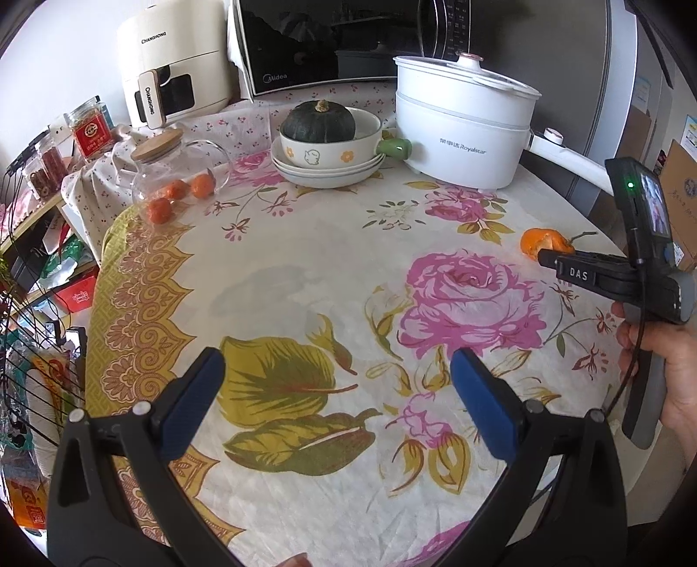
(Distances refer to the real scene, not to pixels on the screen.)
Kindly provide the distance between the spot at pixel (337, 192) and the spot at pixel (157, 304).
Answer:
27 centimetres
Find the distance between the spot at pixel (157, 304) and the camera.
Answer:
25 centimetres
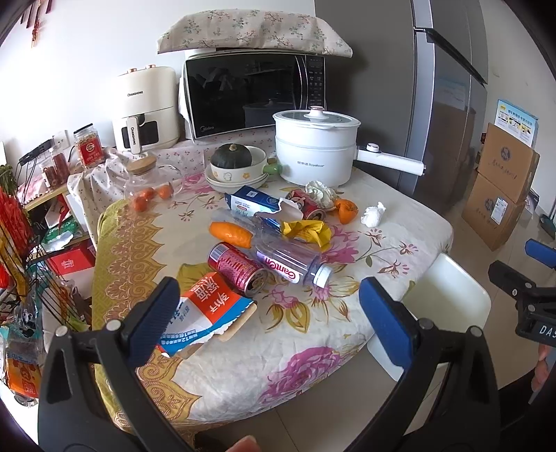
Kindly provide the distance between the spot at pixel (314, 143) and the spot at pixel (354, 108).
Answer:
44 centimetres
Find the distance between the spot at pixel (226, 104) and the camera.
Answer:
55 centimetres
